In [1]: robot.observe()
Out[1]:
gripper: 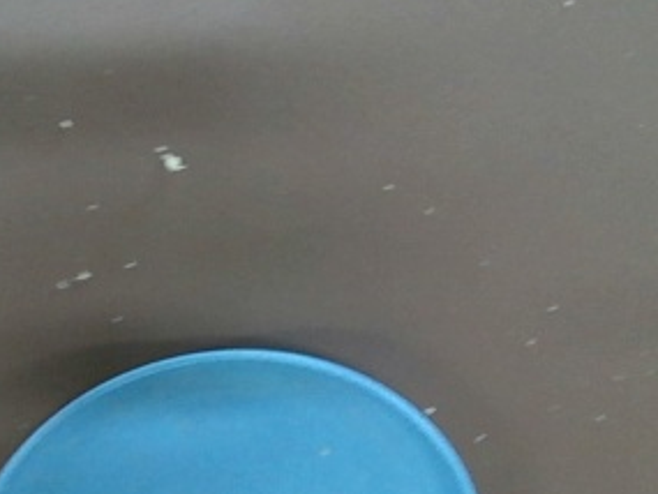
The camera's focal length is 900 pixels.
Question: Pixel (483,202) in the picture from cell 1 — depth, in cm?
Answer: 34.5 cm

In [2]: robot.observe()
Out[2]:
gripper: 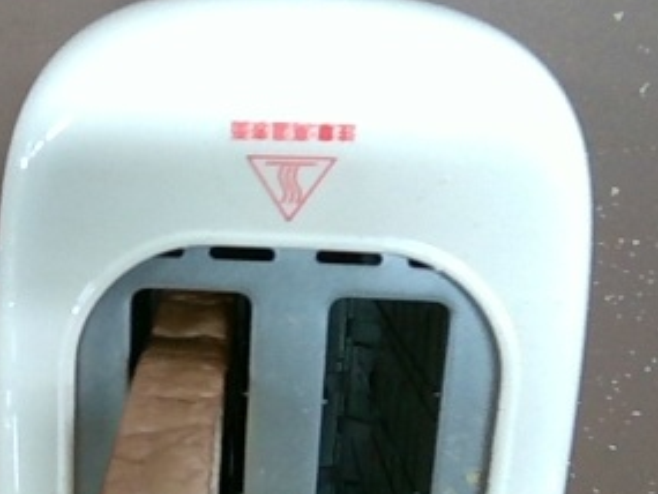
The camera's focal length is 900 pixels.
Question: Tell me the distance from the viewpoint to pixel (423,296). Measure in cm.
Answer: 18.8 cm

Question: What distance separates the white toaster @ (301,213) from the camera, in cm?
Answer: 17.8 cm

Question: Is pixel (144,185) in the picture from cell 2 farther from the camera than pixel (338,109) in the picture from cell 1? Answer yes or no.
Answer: no

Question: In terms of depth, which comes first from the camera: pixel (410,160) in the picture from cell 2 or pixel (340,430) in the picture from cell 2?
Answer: pixel (410,160) in the picture from cell 2

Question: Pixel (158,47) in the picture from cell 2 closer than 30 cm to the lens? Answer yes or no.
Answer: yes

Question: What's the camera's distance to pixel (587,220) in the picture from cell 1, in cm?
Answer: 35.7 cm

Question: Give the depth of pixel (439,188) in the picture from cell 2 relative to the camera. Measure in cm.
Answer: 17.9 cm

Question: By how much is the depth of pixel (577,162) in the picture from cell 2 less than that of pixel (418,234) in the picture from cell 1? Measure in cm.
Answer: 15.5 cm

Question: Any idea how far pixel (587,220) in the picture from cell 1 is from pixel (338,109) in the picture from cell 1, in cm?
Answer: 10.8 cm

